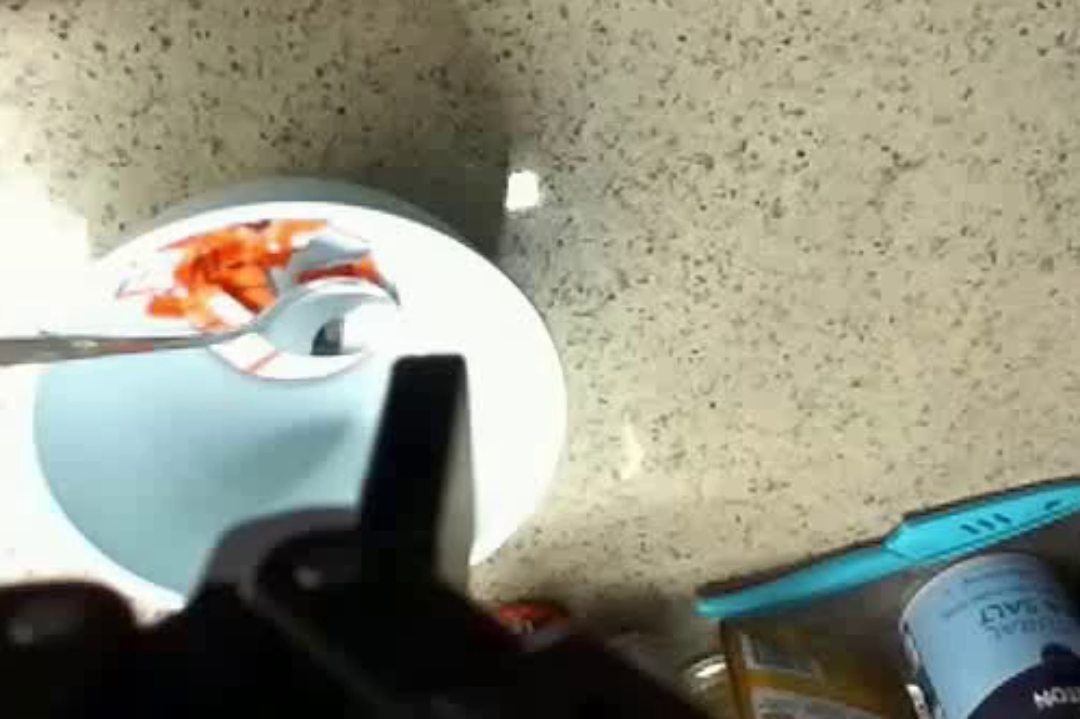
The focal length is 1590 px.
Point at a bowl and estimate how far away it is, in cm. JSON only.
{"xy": [195, 445], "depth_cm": 60.1}
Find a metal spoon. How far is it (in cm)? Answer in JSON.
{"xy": [301, 325], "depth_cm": 58.5}
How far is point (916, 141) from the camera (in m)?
0.61
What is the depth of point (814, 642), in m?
0.75
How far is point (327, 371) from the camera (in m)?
0.61
